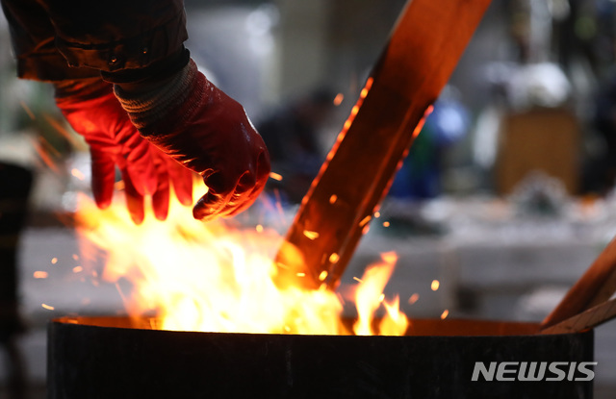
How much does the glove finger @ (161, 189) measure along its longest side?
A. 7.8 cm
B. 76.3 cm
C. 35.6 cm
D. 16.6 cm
A. 7.8 cm
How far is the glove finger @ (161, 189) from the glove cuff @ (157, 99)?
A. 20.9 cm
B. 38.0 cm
A. 20.9 cm
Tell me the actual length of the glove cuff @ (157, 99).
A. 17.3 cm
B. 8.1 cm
B. 8.1 cm
